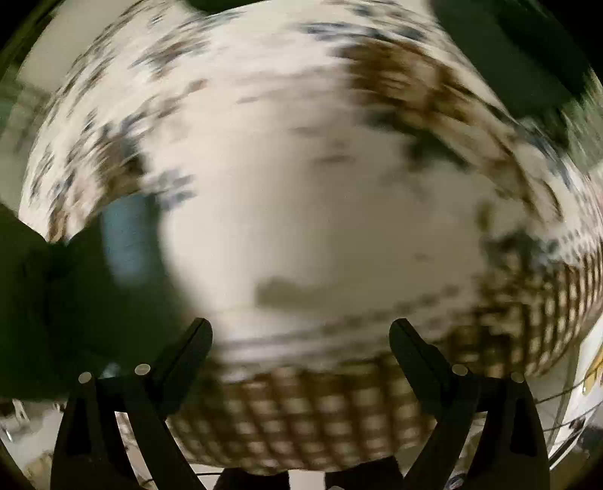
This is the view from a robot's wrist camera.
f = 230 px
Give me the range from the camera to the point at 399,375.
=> 15.5 cm.
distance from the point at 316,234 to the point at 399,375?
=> 13.4 cm.
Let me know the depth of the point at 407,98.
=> 16.9 cm.
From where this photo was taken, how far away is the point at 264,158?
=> 18.7 cm.
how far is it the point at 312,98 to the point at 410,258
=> 16.5 cm.
